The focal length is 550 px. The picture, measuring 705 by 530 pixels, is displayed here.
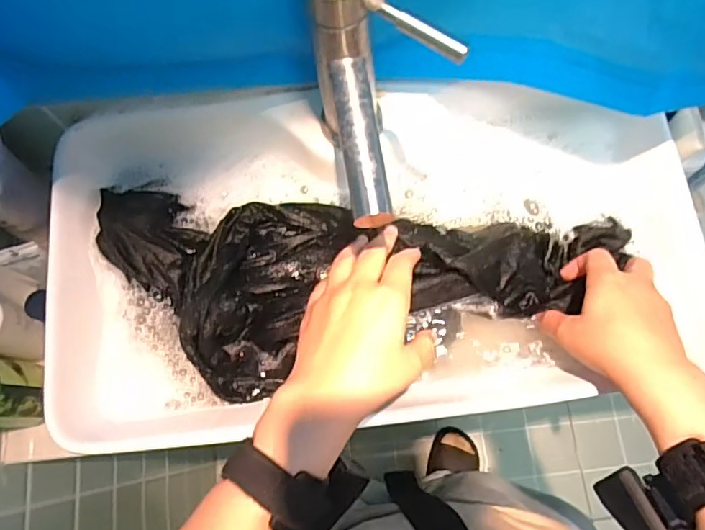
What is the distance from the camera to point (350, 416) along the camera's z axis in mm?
328

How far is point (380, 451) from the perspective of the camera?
1213 millimetres

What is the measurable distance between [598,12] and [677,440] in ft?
0.915

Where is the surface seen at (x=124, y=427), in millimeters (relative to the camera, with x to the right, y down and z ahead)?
(-190, 135, 459)

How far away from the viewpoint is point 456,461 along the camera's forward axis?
1200mm

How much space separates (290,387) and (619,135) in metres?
0.388

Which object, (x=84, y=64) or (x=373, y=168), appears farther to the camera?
(x=84, y=64)

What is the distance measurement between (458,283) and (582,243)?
0.116m

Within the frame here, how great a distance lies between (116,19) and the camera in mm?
408

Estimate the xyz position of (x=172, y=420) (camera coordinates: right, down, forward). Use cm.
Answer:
(-15.4, 13.3, 47.1)

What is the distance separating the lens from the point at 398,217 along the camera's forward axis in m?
0.508

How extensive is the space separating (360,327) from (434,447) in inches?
37.51

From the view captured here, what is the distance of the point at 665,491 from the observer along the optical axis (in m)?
0.340

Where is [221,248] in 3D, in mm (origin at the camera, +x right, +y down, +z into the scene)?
(-116, -15, 487)

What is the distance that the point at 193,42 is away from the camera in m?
0.445

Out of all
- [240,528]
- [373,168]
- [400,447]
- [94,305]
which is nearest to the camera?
[240,528]

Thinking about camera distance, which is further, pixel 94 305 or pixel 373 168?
pixel 94 305

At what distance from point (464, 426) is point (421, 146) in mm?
875

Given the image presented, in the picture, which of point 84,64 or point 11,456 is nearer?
point 84,64

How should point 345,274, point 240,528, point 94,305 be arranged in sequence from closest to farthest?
point 240,528 → point 345,274 → point 94,305

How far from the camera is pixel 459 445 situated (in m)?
1.203

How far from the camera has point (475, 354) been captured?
486 mm

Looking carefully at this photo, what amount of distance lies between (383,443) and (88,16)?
3.403ft
